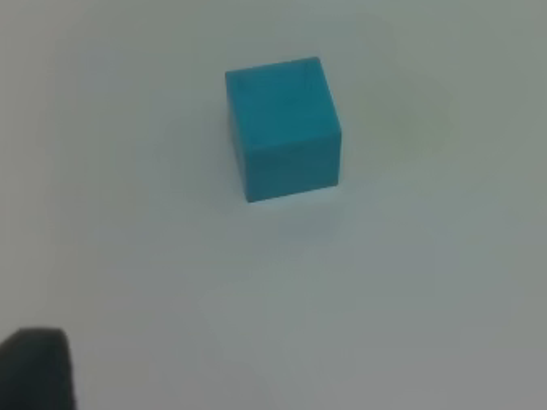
### My fingers vs the blue cube seen at (284, 127): how far apart, left to right? Use m. No need to be exact. Return JSON. Count left as positive.
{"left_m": 0.03}

### From the tips of the fingers, how far forward along the approach axis is the blue cube seen at (284, 127)? Use m. No need to be exact. Return JSON.
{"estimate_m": 0.24}

